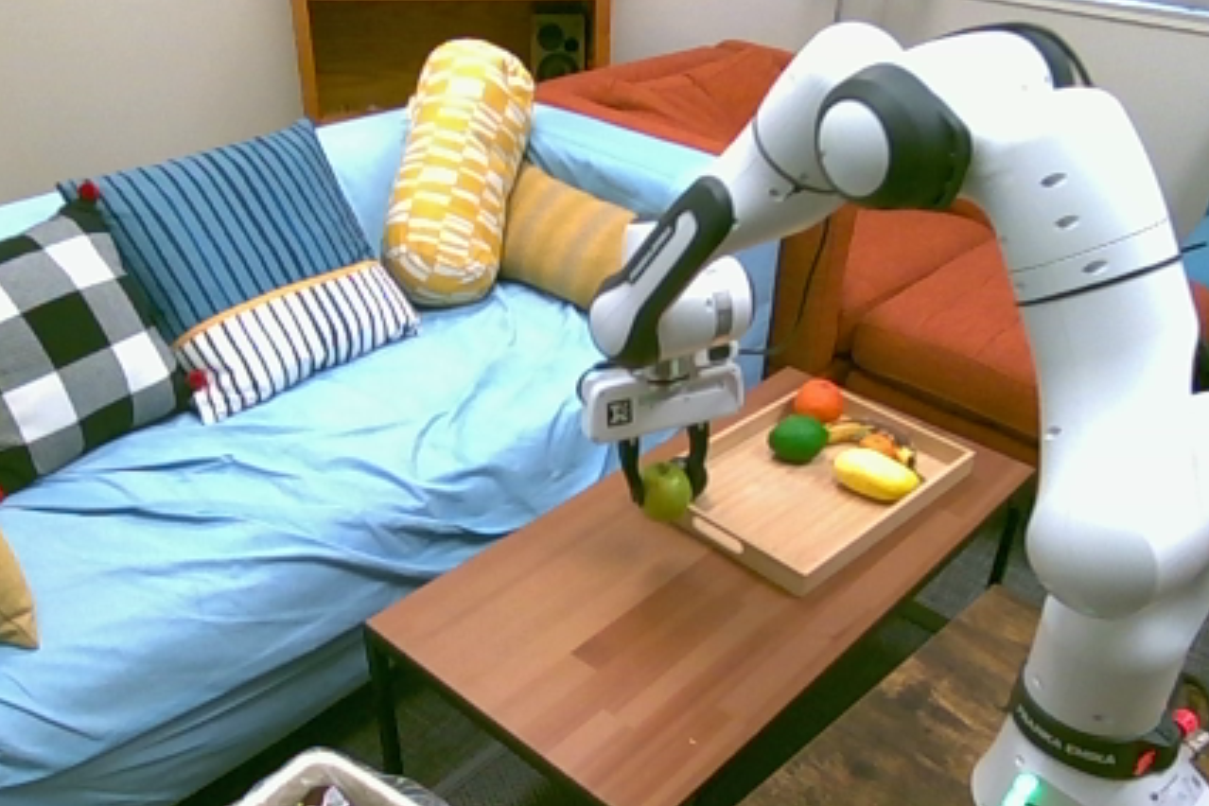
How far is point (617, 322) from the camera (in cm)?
114.3
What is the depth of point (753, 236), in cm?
102.7
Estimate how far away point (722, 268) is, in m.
1.192
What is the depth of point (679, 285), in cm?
107.3
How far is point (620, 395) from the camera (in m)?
1.310
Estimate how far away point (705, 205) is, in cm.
101.8
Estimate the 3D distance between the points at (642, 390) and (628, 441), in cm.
6.7
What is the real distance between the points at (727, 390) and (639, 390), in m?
0.116
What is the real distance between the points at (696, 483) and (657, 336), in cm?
31.5
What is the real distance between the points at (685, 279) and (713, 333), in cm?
13.0
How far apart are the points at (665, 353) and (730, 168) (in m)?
0.216
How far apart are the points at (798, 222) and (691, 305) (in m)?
0.170
